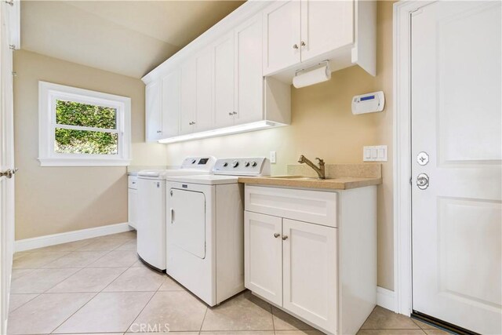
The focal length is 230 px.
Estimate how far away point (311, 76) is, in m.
1.719
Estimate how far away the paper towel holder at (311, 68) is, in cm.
173.6
